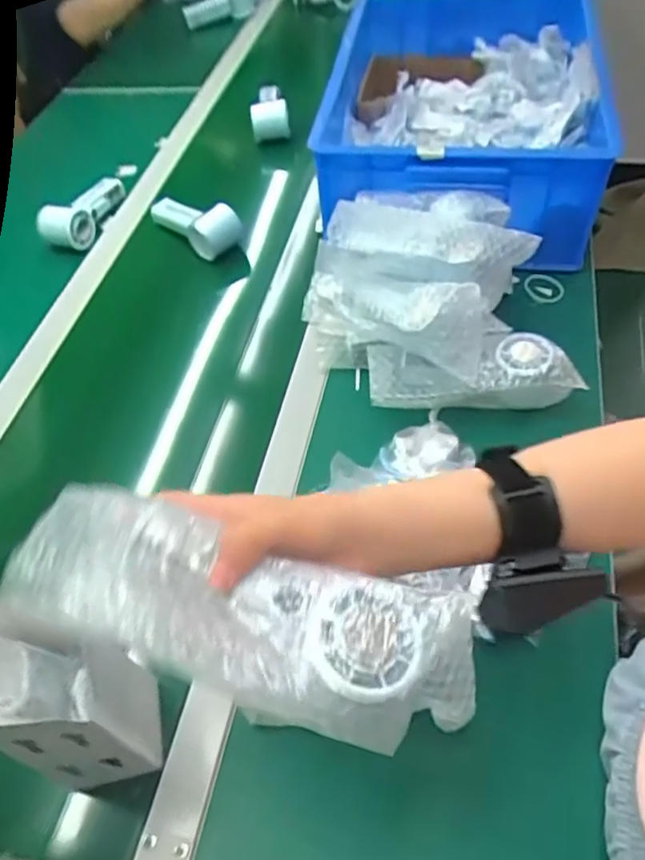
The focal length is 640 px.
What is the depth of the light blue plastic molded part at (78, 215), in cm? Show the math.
Endpoints: (38, 233), (126, 192)
Physical size ≈ 13.8 cm
Apparent size = √((126 - 38)² + (233 - 192)²) = 97 px
Distance = focal length · physical size / apparent size = 640 · 13.8 / 97 = 91.1 cm
